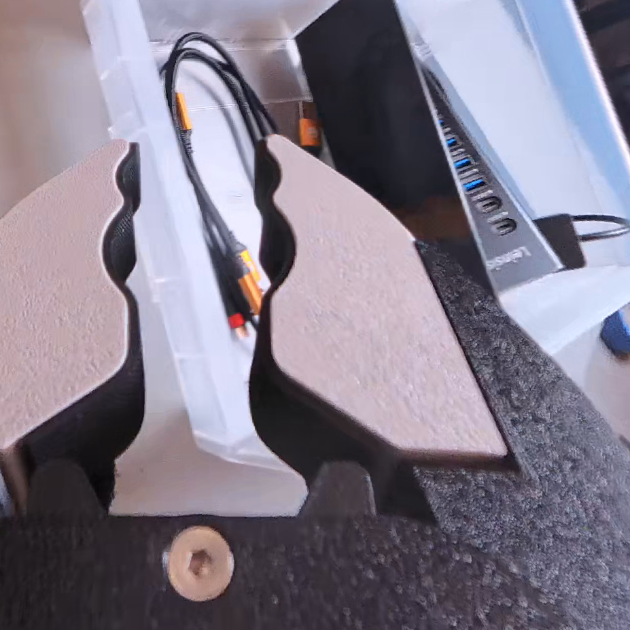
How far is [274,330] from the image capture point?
0.265ft

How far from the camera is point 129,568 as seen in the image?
54 millimetres

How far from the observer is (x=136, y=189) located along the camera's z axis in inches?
4.55

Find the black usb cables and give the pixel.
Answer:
[206, 212]

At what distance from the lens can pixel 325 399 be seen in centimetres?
7.4

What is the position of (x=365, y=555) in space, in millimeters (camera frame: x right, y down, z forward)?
(3, 20, 59)

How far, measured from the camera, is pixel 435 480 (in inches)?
2.78

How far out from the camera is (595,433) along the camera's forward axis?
0.257 ft

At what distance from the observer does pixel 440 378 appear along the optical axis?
0.262 feet

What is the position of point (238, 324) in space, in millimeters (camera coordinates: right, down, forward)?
(-41, 2, 283)

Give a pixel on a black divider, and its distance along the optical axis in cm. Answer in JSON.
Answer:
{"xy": [359, 85], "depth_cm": 30.0}

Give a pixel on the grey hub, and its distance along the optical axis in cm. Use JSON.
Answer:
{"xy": [479, 184], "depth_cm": 31.6}

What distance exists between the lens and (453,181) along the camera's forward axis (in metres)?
0.283
